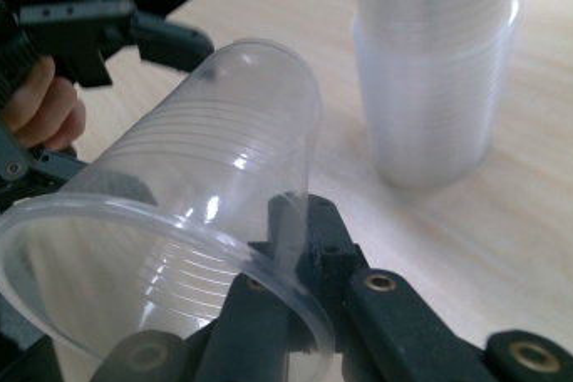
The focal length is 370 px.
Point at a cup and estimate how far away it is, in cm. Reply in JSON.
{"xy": [433, 46], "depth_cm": 14.7}
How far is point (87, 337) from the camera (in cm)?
11.7
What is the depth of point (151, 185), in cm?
7.9
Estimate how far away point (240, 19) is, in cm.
41.2
